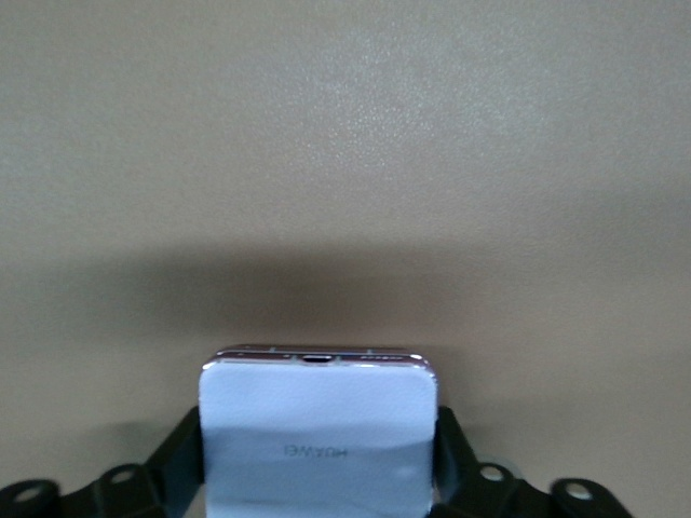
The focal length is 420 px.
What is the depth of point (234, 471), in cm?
13.3
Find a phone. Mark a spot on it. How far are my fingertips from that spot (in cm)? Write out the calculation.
Where the fingertips would meet: at (322, 421), depth ≈ 16.4 cm
Phone: at (315, 432), depth ≈ 13.1 cm
Forward = object depth - fingertip depth = 13.1 - 16.4 = -3.3 cm
Right of the fingertips ≈ 0.0 cm
Down from the fingertips ≈ -0.9 cm
Distance = sqrt(forward^2 + right^2 + down^2) = sqrt((-3.3)^2 + 0.0^2 + (-0.9)^2) = 3.4 cm
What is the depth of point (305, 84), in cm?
12.0
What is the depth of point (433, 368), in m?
0.139
